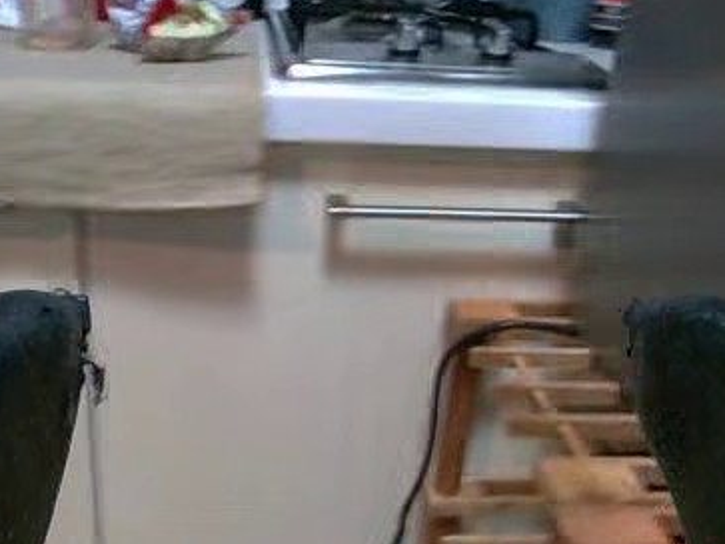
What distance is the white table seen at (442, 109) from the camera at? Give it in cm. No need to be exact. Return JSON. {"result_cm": 58}
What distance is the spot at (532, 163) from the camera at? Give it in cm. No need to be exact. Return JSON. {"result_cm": 61}
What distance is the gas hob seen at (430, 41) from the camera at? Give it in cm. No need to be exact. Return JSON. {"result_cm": 70}
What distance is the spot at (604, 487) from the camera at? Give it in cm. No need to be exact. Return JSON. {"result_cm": 46}
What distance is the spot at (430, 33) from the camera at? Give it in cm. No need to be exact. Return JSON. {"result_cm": 72}
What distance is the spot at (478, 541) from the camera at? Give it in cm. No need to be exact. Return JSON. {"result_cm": 72}
